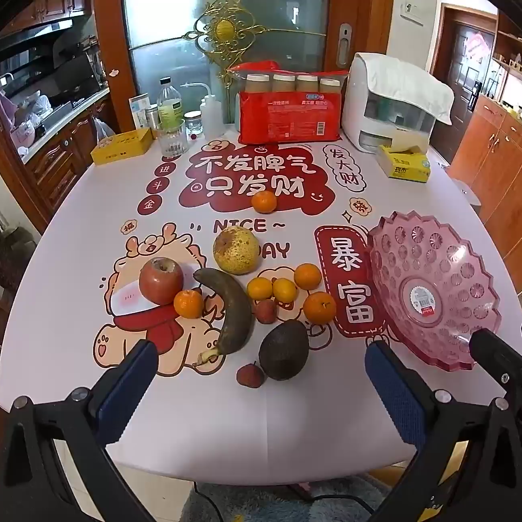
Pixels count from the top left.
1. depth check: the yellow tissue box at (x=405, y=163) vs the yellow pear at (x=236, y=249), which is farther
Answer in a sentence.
Of the yellow tissue box at (x=405, y=163) and the yellow pear at (x=236, y=249), the camera is farther from the yellow tissue box.
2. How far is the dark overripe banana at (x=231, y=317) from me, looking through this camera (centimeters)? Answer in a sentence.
From the lens, the dark overripe banana at (x=231, y=317) is about 31.2 cm away.
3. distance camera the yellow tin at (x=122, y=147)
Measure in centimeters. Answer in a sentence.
Along the camera's viewing axis, the yellow tin at (x=122, y=147) is 57.1 cm out.
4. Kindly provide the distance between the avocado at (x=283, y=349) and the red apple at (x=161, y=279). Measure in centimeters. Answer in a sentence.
The red apple at (x=161, y=279) lies at a distance from the avocado at (x=283, y=349) of about 18.3 cm.
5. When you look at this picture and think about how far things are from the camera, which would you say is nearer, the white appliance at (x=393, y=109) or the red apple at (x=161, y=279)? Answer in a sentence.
The white appliance at (x=393, y=109) and the red apple at (x=161, y=279) differ in depth, and the closer of them is the red apple.
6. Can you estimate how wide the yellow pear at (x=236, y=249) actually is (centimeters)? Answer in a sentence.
The yellow pear at (x=236, y=249) measures 6.9 cm across.
